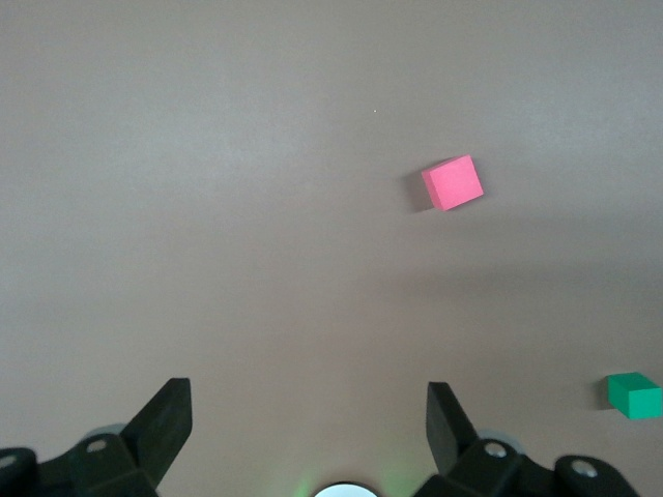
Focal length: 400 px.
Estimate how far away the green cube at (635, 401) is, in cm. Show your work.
True size ≈ 7.1 cm
Edges: (635, 373), (635, 418)
Size in the image = 418 − 373 = 45 px
Distance from the camera = focal length × true size ÷ size in the image = 400 × 7.1 ÷ 45 = 63.1 cm
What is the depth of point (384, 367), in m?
0.667
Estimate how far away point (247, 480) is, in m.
0.717
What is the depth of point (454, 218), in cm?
61.8
